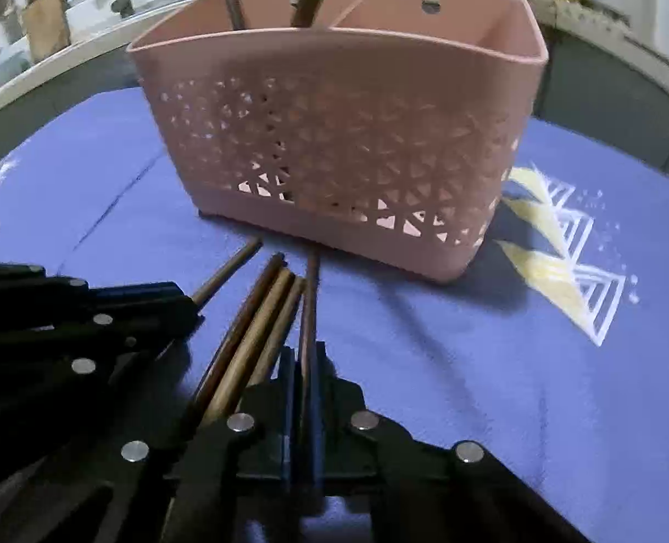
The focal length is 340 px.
Input: If you measured straight from the spot at pixel (117, 280) to the spot at pixel (518, 69) with a ruler, what would you get in cm? Digits only.
Output: 19.8
Input: How far is the spot at pixel (116, 111) from me, looking through this camera in cm? Digits only.
Output: 33.5
Input: Determine whether the spot at pixel (117, 280) is positioned at a distance of less than 10 cm from the camera. Write 1 for yes and 0 for no.
Output: 0
Input: Out of the spot at pixel (518, 69) and the spot at pixel (387, 399), which one is the farther away?
Output: spot at pixel (387, 399)
